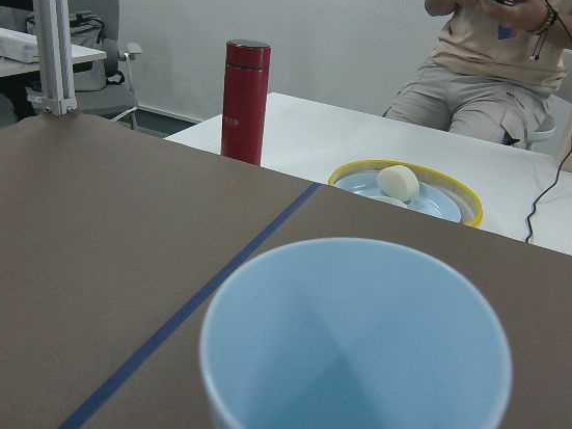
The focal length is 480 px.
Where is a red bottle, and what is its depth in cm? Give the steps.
Position in the image: (248, 57)
Opposite edges: (223, 100), (264, 103)
Size in the image = √((264 - 223)² + (103 - 100)²) = 41 px
True size ≈ 6.0 cm
Depth = focal length × true size / size in the image = 480 × 6.0 / 41 = 70.2 cm
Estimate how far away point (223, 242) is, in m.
0.444
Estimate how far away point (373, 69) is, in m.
2.429
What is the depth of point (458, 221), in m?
0.666
